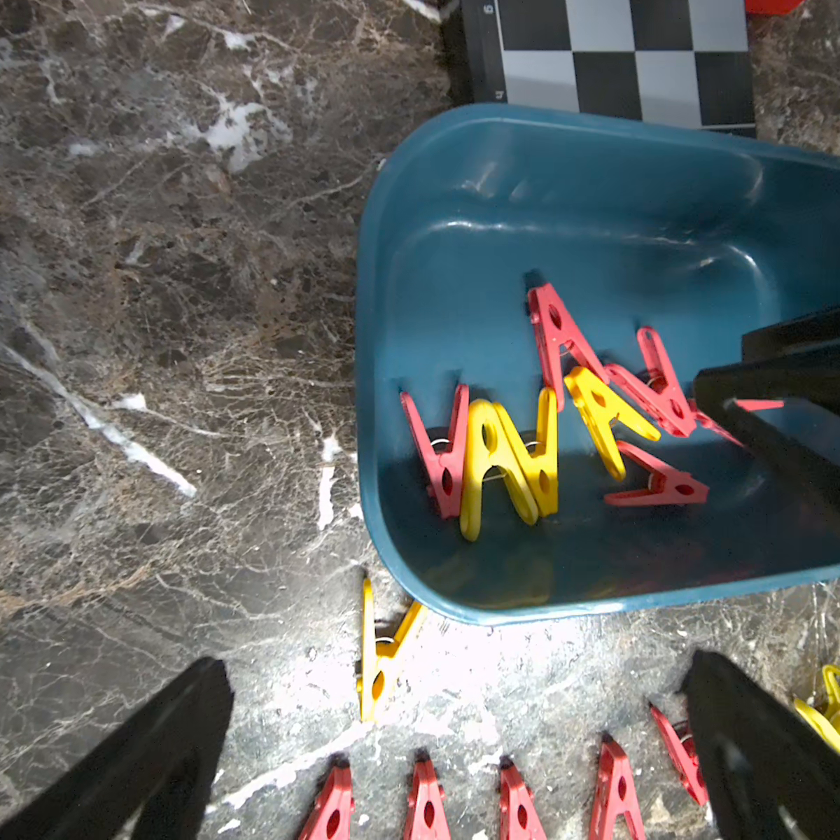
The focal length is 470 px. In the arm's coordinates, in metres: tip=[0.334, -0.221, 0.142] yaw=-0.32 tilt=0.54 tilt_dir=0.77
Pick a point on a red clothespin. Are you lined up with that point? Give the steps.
Red clothespin: pixel (442, 465)
Spot straight below the gripper: (402, 576)
Gap right in the image ≈ 0.025 m
Gap up in the image ≈ 0.028 m
Image right, in the arm's axes = (cos(yaw), sin(yaw)) = (cos(-0.32), sin(-0.32)) = (0.949, -0.315)
Image up, in the arm's axes = (-sin(yaw), cos(yaw)) = (0.315, 0.949)
Move = gap right · image right + gap up · image up = 0.025 · (0.949, -0.315) + 0.028 · (0.315, 0.949) = (0.033, 0.019) m
New position = tip + move = (0.334, -0.221) + (0.033, 0.019) = (0.367, -0.202) m
Distance to move = √(0.033² + 0.019²) = 0.038 m
Lined up (within 0.02 m)? 0.038 ≥ 0.02, so no
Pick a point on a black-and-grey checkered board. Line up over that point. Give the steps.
Black-and-grey checkered board: pixel (638, 59)
Spot straight below the gripper: (402, 576)
Gap right in the image ≈ 0.112 m
Gap up in the image ≈ 0.197 m
Image right, in the arm's axes = (cos(yaw), sin(yaw)) = (cos(-0.32), sin(-0.32)) = (0.949, -0.315)
Image up, in the arm's axes = (-sin(yaw), cos(yaw)) = (0.315, 0.949)
Move = gap right · image right + gap up · image up = 0.112 · (0.949, -0.315) + 0.197 · (0.315, 0.949) = (0.168, 0.152) m
New position = tip + move = (0.334, -0.221) + (0.168, 0.152) = (0.502, -0.069) m
Distance to move = √(0.168² + 0.152²) = 0.227 m
Already lined up (within 0.02 m)? 0.227 ≥ 0.02, so no
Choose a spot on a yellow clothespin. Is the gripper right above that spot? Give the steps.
Yellow clothespin: pixel (834, 722)
Spot straight below the gripper: (402, 576)
Gap right in the image ≈ 0.267 m
Gap up in the image ≈ -0.123 m
Image right, in the arm's axes = (cos(yaw), sin(yaw)) = (cos(-0.32), sin(-0.32)) = (0.949, -0.315)
Image up, in the arm's axes = (-sin(yaw), cos(yaw)) = (0.315, 0.949)
Move = gap right · image right + gap up · image up = 0.267 · (0.949, -0.315) + (-0.123) · (0.315, 0.949) = (0.215, -0.201) m
New position = tip + move = (0.334, -0.221) + (0.215, -0.201) = (0.549, -0.422) m
Distance to move = √(0.215² + (-0.201)²) = 0.294 m
Lined up (within 0.02 m)? 0.294 ≥ 0.02, so no
